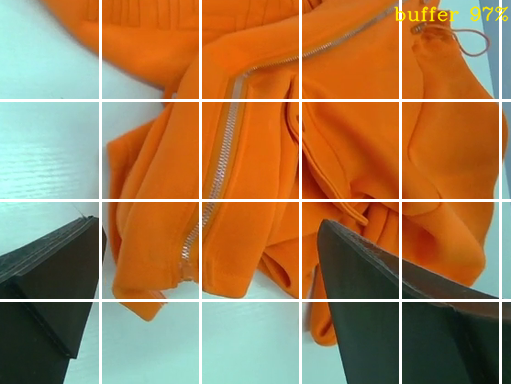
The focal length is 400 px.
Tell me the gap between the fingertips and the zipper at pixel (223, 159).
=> 0.134 metres.
